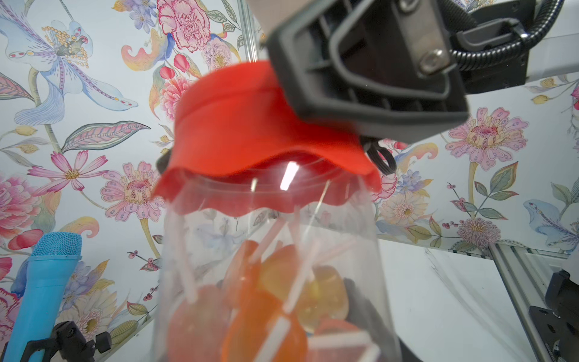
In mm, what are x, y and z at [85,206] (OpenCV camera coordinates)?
(-415, 57, 417)

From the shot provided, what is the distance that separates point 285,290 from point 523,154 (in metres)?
0.685

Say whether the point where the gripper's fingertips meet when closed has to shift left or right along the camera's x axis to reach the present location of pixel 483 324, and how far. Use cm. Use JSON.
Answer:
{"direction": "right", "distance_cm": 36.9}

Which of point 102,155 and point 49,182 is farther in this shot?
point 102,155

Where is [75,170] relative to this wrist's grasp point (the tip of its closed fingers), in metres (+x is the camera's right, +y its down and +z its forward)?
(-0.422, -0.061, 0.309)

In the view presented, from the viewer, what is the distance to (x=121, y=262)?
0.470 metres

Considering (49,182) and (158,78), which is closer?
(49,182)

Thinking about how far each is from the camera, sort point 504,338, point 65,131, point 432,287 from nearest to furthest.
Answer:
point 504,338 < point 65,131 < point 432,287

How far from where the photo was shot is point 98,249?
1.428ft

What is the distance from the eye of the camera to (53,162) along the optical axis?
379mm

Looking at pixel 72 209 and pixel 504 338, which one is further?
pixel 72 209

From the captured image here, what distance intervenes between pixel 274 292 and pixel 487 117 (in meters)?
0.664

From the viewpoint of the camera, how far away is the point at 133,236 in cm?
49.0

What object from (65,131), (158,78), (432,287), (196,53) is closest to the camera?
(65,131)

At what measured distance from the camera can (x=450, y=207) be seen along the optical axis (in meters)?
0.599

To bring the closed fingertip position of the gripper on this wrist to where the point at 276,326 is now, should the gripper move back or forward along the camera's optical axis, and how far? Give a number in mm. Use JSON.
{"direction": "back", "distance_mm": 24}

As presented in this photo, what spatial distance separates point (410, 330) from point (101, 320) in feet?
2.112

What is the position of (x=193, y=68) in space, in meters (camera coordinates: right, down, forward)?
(-0.283, -0.306, 0.614)

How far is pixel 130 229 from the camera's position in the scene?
0.484 metres

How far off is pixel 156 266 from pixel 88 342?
0.249 meters

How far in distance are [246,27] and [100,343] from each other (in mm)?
903

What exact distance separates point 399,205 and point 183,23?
33.27 inches

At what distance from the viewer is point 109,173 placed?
0.449 metres

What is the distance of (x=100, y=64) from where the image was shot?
43.3cm

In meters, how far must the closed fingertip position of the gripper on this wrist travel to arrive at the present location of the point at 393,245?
0.627

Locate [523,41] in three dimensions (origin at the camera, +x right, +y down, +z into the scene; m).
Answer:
(0.146, -0.078, 0.124)

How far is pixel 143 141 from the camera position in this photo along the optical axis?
0.506 m
